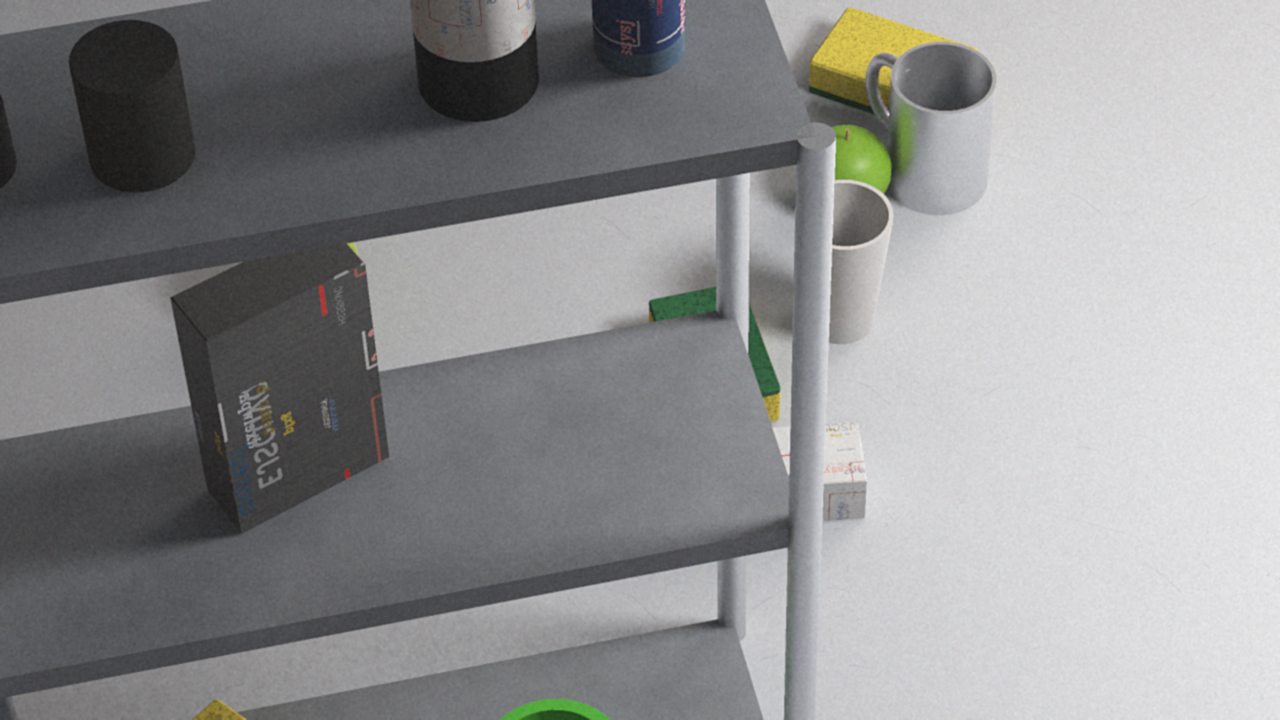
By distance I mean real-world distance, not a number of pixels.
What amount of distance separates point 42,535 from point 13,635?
0.070 metres

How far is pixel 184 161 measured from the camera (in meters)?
1.526

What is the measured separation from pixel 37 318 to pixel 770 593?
58.9 cm

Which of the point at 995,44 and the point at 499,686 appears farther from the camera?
the point at 995,44

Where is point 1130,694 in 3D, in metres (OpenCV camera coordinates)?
(0.321, 0.219, 2.074)

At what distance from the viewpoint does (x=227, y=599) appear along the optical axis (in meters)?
1.739

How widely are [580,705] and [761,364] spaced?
1.046 feet

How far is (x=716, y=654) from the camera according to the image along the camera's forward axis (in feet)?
6.827

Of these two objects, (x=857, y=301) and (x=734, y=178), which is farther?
(x=857, y=301)

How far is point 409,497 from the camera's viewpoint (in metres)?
1.784

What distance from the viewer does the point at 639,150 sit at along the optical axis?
5.038 feet

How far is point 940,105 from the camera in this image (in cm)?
238.4

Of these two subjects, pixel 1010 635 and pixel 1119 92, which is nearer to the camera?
pixel 1010 635

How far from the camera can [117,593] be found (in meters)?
1.744

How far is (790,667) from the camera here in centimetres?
185.4

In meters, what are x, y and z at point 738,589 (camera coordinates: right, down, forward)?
(0.064, 0.149, 2.066)

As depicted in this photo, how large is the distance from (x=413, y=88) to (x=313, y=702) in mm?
618
